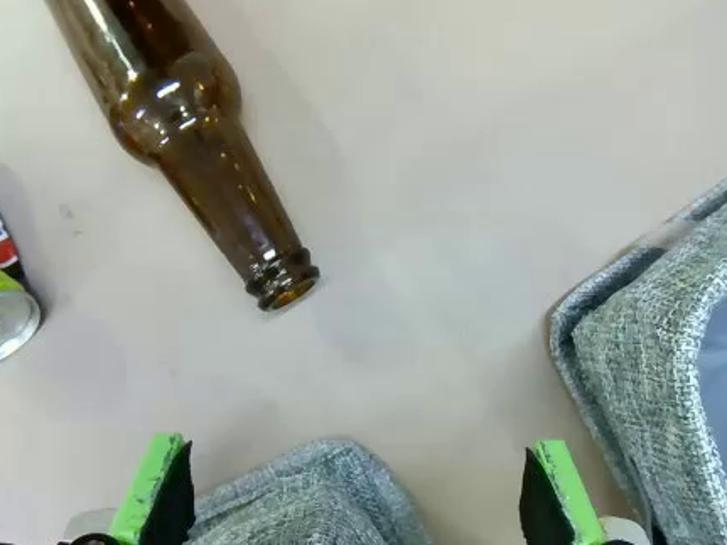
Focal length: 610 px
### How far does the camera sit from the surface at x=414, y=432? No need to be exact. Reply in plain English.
Along the camera's viewing axis, the surface at x=414, y=432 is 23 cm out.

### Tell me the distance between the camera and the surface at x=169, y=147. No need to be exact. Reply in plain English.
In camera coordinates, the surface at x=169, y=147 has a depth of 21 cm.

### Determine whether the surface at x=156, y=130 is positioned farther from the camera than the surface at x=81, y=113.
no

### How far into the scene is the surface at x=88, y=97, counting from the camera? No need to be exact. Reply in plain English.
The surface at x=88, y=97 has a depth from the camera of 27 cm.

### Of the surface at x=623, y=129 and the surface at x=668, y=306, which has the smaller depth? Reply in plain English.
The nearer to the camera, of the surface at x=623, y=129 and the surface at x=668, y=306, is the surface at x=668, y=306.

